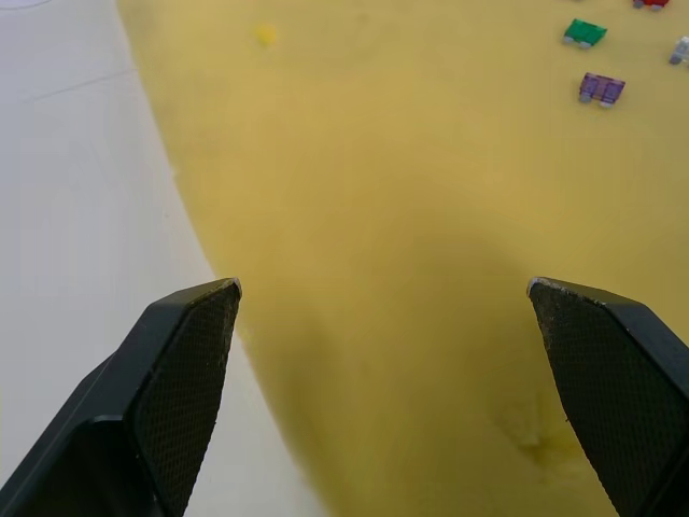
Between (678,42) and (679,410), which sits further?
(678,42)

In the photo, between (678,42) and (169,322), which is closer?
(169,322)

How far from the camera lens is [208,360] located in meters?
0.080

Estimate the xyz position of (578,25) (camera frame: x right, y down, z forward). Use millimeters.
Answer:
(115, -116, 205)

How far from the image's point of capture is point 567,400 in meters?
0.085

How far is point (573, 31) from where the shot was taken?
203 mm

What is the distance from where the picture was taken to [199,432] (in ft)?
0.246

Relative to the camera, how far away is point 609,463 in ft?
0.231

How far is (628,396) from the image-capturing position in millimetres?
65

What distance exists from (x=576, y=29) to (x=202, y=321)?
0.741 feet

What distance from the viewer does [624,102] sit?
181 mm

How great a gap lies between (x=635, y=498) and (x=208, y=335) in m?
0.076

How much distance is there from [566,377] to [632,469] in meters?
0.022

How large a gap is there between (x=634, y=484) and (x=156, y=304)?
0.275 feet

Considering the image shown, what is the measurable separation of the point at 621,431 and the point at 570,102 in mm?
160

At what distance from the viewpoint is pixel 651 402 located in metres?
0.061

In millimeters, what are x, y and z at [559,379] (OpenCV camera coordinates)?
(45, 25, 89)

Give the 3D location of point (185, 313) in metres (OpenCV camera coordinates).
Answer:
(-0.027, 0.009, 0.072)

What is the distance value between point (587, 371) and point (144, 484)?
0.077m

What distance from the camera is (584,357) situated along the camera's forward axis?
0.079 meters
